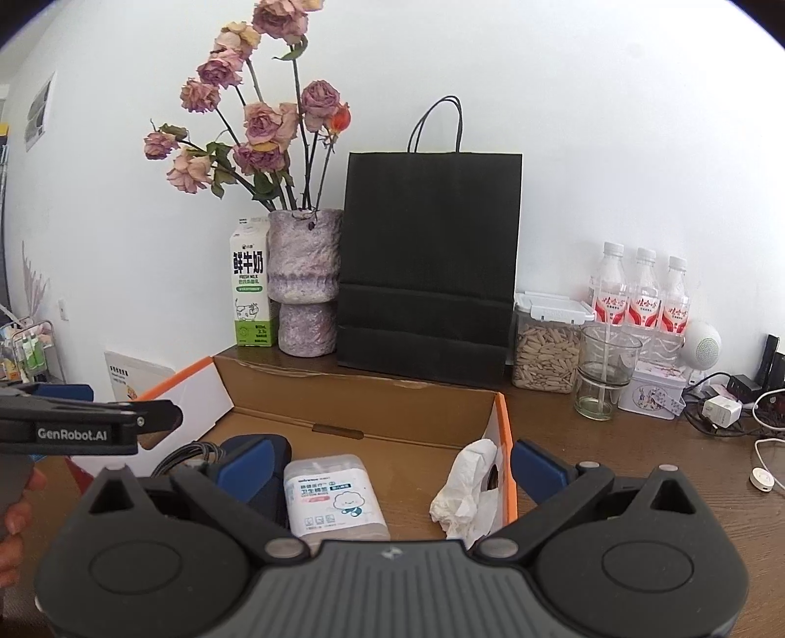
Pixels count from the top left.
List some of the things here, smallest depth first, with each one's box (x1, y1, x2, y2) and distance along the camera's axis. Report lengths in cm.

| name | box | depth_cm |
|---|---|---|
| crumpled white tissue | [430, 439, 498, 549] | 23.7 |
| cardboard box | [126, 349, 517, 540] | 37.5 |
| clear drinking glass | [573, 324, 643, 420] | 40.3 |
| clear plastic water bottle | [659, 256, 690, 334] | 44.7 |
| clear plastic water bottle | [627, 247, 661, 329] | 46.5 |
| clear plastic food container | [512, 292, 595, 394] | 47.4 |
| clear plastic water bottle | [587, 242, 628, 325] | 47.5 |
| black paper bag | [338, 96, 522, 386] | 48.3 |
| purple stone vase | [267, 209, 342, 304] | 53.3 |
| green white milk carton | [230, 217, 278, 346] | 62.2 |

